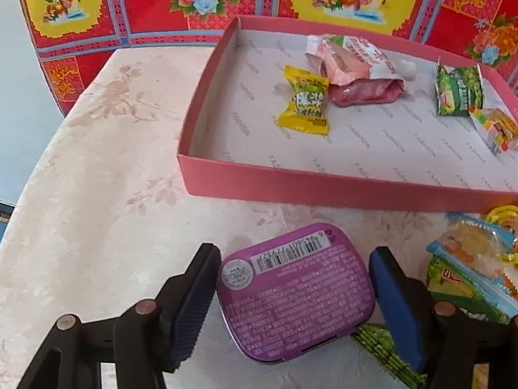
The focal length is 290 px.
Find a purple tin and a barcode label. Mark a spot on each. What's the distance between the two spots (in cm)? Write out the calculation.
Purple tin: at (298, 290), depth ≈ 10.0 cm
Barcode label: at (311, 243), depth ≈ 11.1 cm
Difference across the image ≈ 1.7 cm
Depth difference = 11.1 − 10.0 = 1.1 cm
Straight-line distance = √(difference across the image² + depth difference²) = √(1.7² + 1.1²) = 2.0 cm
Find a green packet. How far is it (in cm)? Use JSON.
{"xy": [459, 87], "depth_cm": 21.3}
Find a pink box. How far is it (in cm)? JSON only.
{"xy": [398, 156], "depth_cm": 18.9}
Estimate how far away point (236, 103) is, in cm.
20.0
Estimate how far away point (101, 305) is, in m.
0.107
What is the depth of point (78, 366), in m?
0.048
